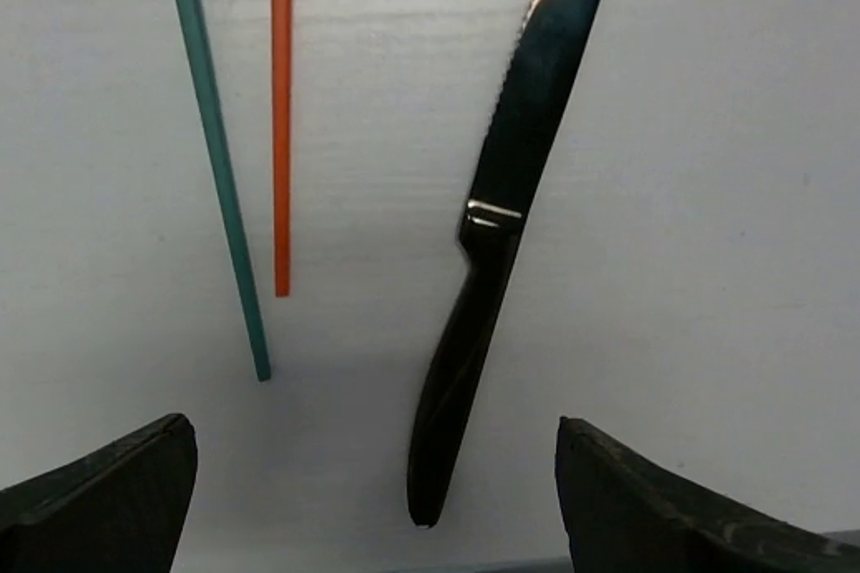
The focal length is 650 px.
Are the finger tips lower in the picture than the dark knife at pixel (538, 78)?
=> yes
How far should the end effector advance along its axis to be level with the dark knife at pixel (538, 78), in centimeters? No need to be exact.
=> 9
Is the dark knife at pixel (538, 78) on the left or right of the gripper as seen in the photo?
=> right
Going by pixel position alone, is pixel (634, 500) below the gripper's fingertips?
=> yes
